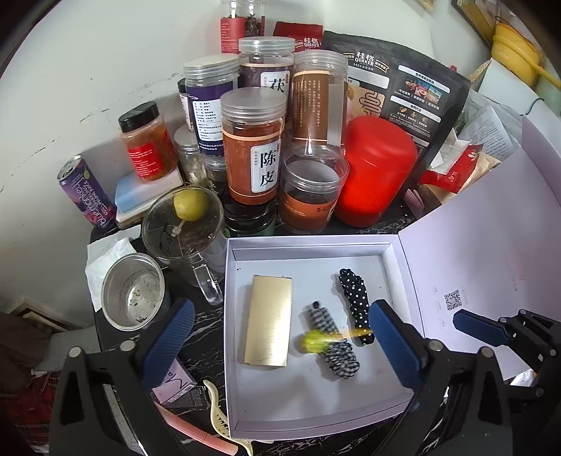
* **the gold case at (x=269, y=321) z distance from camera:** 21.1 centimeters
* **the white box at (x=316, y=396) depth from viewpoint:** 19.9 centimeters
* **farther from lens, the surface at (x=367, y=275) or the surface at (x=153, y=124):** The surface at (x=367, y=275)
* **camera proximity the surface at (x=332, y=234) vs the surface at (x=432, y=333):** The surface at (x=432, y=333)
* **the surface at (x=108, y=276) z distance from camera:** 20.6 centimeters
